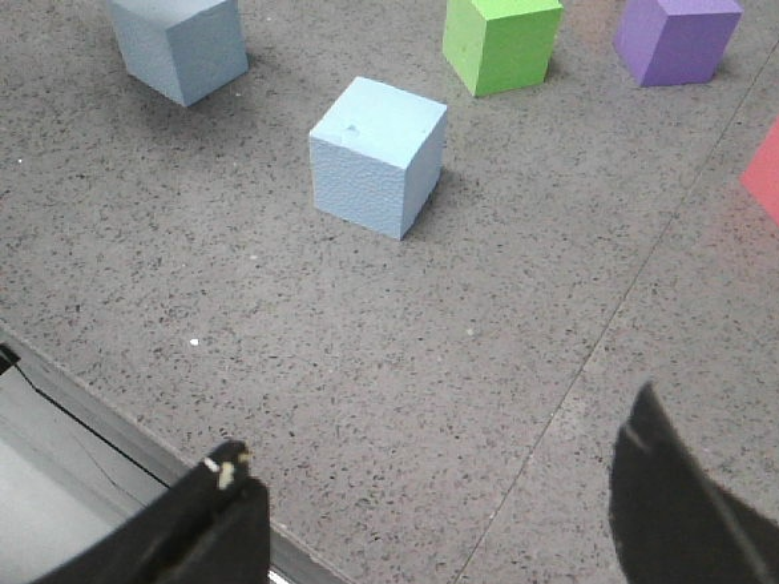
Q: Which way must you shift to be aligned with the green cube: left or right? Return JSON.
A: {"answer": "right"}
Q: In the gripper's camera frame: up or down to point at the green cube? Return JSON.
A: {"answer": "up"}
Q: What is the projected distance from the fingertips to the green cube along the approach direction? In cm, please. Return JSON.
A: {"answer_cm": 39.4}
